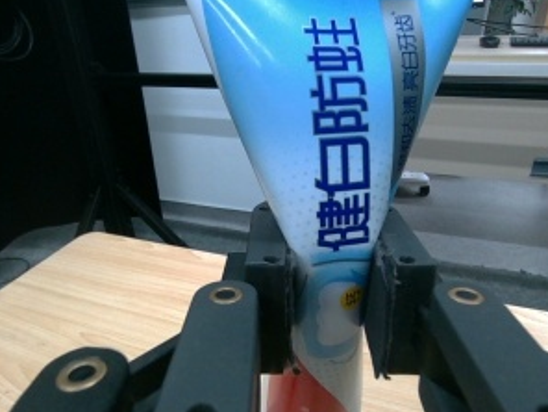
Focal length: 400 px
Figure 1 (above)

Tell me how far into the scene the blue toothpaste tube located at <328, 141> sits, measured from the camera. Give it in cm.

The depth is 7.6 cm.

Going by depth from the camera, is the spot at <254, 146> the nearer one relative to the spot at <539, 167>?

yes

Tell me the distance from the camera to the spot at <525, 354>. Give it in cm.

Depth: 5.6 cm.

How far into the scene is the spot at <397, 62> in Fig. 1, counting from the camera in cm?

About 7.3 cm from the camera.

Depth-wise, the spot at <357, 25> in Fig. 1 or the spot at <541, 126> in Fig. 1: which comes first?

I'd say the spot at <357, 25> in Fig. 1.

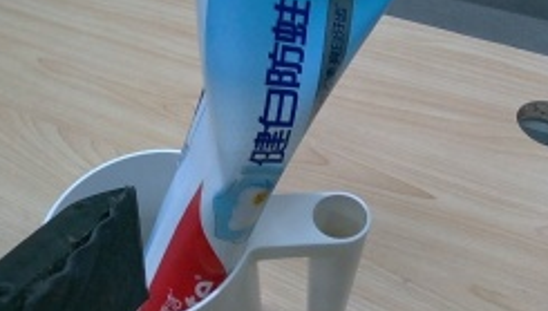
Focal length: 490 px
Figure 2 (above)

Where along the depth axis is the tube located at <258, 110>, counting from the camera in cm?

Depth: 12.0 cm.

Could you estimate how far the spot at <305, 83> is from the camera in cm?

About 12.4 cm from the camera.

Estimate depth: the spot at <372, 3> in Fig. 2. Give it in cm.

Its depth is about 12.8 cm.

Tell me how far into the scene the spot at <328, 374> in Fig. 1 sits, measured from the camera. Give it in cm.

9.2 cm from the camera.

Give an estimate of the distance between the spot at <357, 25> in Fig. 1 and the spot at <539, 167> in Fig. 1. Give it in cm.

That's roughly 152.3 cm.

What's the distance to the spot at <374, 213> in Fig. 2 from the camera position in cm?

Roughly 29.1 cm.

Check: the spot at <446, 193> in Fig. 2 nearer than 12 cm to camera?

no

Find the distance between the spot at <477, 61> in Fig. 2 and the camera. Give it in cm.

Roughly 38.9 cm.

